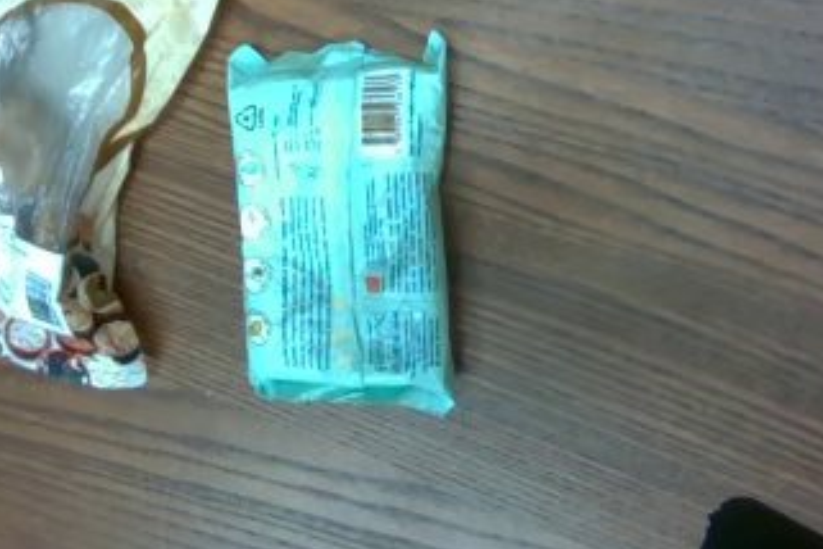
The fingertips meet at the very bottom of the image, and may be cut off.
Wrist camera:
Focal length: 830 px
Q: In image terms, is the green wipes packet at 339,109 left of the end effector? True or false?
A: False.
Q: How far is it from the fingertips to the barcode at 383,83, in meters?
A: 0.199
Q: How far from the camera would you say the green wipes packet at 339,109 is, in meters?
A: 0.277
